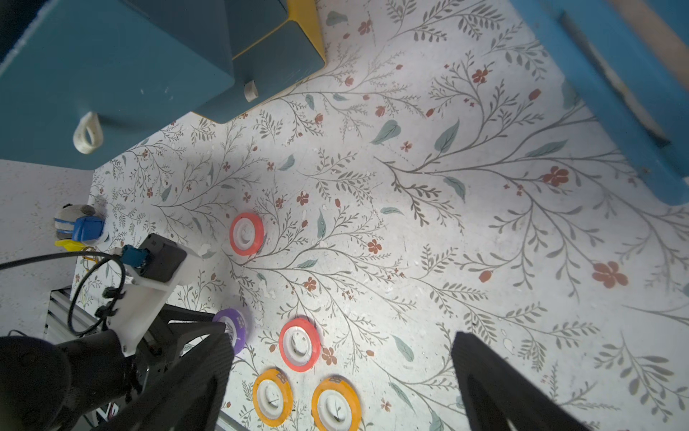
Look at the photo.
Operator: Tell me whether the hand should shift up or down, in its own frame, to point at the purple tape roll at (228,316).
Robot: down
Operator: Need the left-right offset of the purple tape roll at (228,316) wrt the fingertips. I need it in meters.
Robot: left by 0.148 meters
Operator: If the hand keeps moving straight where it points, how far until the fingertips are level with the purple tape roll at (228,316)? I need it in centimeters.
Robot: 15.7 centimeters
